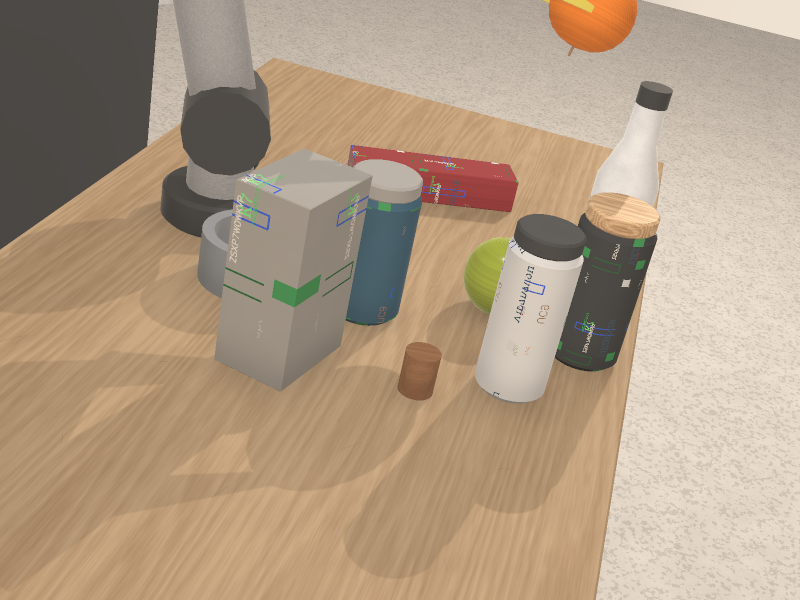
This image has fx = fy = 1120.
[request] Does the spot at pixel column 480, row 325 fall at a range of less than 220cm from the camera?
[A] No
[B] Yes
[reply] B
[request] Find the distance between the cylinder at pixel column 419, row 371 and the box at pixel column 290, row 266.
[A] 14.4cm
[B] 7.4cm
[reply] A
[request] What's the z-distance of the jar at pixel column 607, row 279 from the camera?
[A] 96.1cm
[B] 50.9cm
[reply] A
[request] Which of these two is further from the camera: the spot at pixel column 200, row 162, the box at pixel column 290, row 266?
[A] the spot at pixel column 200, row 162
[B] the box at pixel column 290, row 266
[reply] A
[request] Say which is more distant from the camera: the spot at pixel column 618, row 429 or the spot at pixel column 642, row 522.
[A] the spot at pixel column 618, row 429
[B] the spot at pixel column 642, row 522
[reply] B
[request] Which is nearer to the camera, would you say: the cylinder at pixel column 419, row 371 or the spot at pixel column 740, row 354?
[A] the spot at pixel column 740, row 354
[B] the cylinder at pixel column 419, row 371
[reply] B
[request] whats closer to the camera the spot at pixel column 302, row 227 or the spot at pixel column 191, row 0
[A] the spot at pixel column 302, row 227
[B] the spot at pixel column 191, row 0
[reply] A
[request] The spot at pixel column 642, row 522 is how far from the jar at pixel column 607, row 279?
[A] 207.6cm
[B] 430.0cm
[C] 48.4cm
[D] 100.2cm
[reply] D
